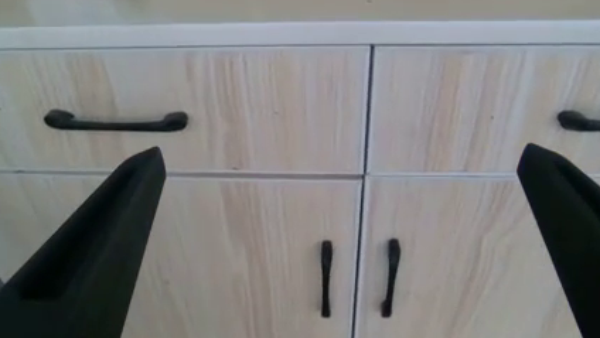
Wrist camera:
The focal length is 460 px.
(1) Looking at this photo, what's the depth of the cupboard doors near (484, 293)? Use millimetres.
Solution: The camera is 567 millimetres from the cupboard doors near (484, 293).
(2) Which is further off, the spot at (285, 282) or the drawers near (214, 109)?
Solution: The spot at (285, 282) sits farther back.
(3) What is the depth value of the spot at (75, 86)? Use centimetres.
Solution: It's about 39.9 centimetres away.
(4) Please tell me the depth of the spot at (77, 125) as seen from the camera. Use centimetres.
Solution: Approximately 41.5 centimetres.
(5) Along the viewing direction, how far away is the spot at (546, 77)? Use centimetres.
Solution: Estimated at 37.0 centimetres.
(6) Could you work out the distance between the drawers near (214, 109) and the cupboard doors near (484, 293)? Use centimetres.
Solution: Approximately 40.0 centimetres.
